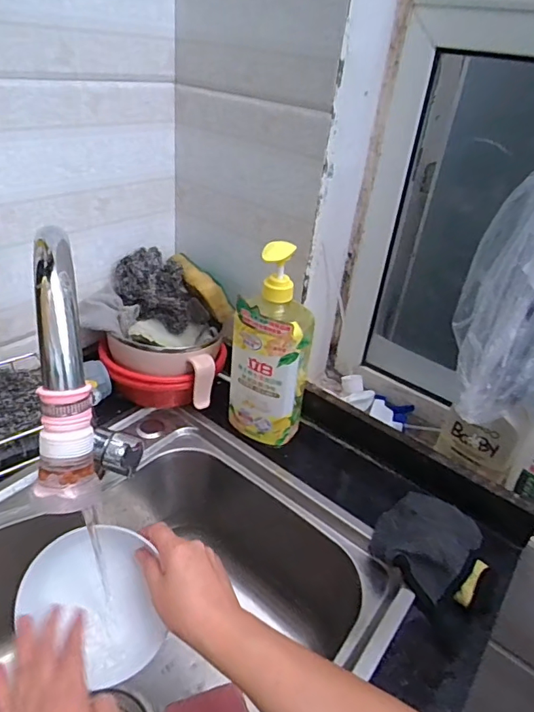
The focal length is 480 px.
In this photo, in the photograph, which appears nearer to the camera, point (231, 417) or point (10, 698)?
point (10, 698)

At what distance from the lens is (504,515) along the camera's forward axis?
0.557 m

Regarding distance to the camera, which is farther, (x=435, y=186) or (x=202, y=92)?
(x=435, y=186)

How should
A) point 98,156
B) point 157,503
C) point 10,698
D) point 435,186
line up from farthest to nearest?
point 435,186 → point 157,503 → point 98,156 → point 10,698

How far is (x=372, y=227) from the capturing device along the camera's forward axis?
65.1cm

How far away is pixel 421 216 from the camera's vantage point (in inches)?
48.39

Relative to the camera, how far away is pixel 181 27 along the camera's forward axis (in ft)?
1.925

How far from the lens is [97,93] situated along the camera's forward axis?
1.829 feet

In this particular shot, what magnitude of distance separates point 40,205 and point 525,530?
67.3 centimetres

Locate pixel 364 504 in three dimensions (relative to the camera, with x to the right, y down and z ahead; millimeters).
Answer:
(116, 174, 578)

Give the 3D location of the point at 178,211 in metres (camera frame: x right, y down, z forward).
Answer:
(-0.136, -0.222, 0.727)

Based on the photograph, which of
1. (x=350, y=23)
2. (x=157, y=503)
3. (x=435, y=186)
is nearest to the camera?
(x=350, y=23)

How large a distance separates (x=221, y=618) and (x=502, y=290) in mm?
411

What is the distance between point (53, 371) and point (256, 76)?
447 millimetres

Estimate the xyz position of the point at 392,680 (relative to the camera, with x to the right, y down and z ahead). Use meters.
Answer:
(0.109, 0.279, 0.428)

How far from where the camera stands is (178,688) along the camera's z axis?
0.606 meters

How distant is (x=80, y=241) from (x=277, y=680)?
532mm

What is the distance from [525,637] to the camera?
0.637 m

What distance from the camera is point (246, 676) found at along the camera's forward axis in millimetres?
386

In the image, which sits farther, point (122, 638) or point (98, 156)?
point (98, 156)

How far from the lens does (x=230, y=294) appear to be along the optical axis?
0.717 meters

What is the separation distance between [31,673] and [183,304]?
1.419ft

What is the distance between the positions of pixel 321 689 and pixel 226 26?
0.665 m
